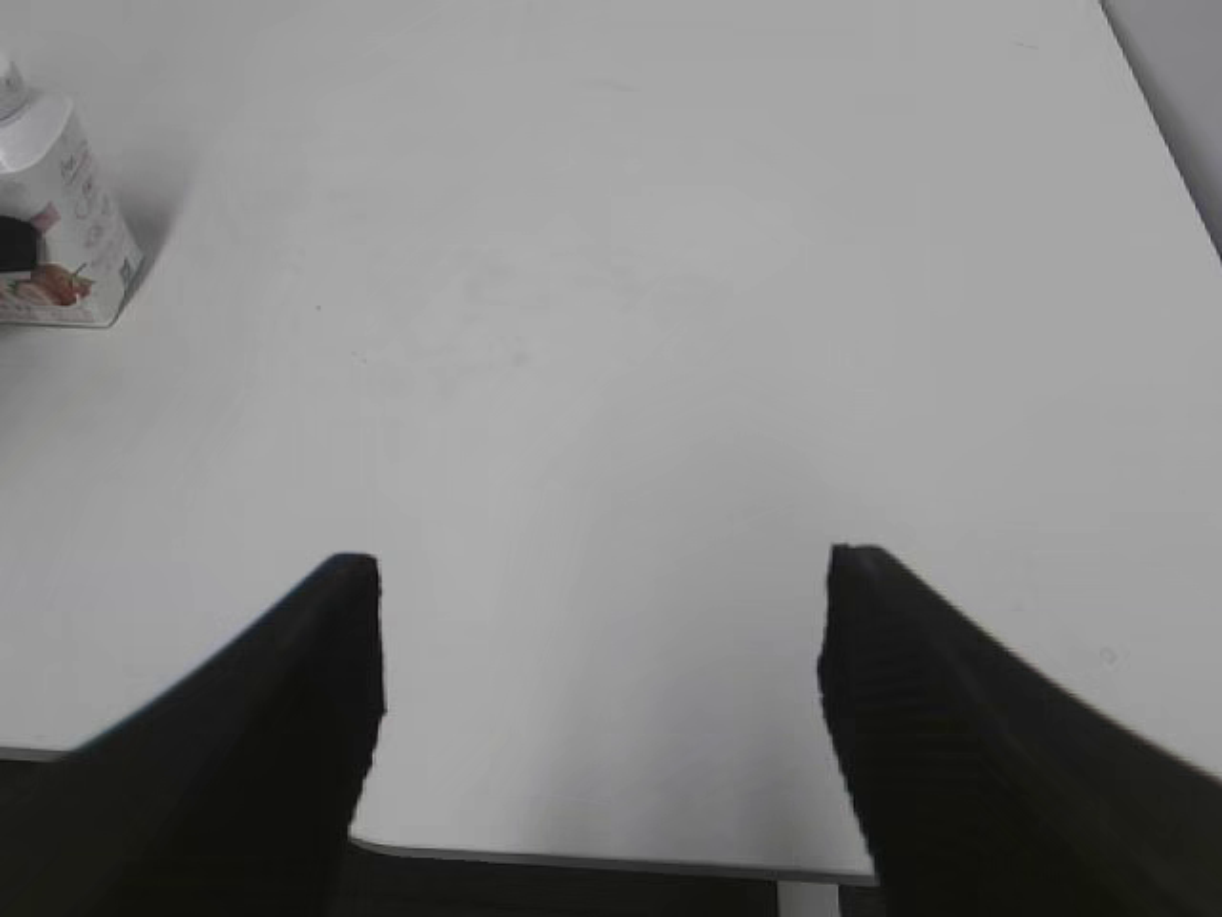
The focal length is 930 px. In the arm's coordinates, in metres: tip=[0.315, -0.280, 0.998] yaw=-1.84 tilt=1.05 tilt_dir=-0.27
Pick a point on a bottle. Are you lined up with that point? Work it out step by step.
Bottle: at (73, 277)
Going straight down, the gripper lands at: (588, 914)
Gap right in the picture ~ -0.233 m
Gap up in the picture ~ 0.258 m
Picture right, in the arm's axes = (cos(yaw), sin(yaw)) = (cos(-1.84), sin(-1.84)) = (-0.266, -0.964)
Picture up, in the arm's axes = (-sin(yaw), cos(yaw)) = (0.964, -0.266)
Move = gap right * picture right + gap up * picture up = -0.233 * (-0.266, -0.964) + 0.258 * (0.964, -0.266) = (0.311, 0.156) m
Goal = tip + move = (0.315, -0.280) + (0.311, 0.156) = (0.626, -0.124) m
Distance to move = sqrt(0.311**2 + 0.156**2) = 0.348 m
Lined up (within 0.02 m)? 0.348 >= 0.02, so no
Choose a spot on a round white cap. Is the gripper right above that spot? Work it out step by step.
Round white cap: at (14, 94)
Going straight down, the gripper lands at: (588, 914)
Gap right in the picture ~ -0.234 m
Gap up in the picture ~ 0.286 m
Picture right, in the arm's axes = (cos(yaw), sin(yaw)) = (cos(-1.84), sin(-1.84)) = (-0.266, -0.964)
Picture up, in the arm's axes = (-sin(yaw), cos(yaw)) = (0.964, -0.266)
Move = gap right * picture right + gap up * picture up = -0.234 * (-0.266, -0.964) + 0.286 * (0.964, -0.266) = (0.338, 0.149) m
Goal = tip + move = (0.315, -0.280) + (0.338, 0.149) = (0.653, -0.131) m
Distance to move = sqrt(0.338**2 + 0.149**2) = 0.369 m
Lined up (within 0.02 m)? 0.369 >= 0.02, so no
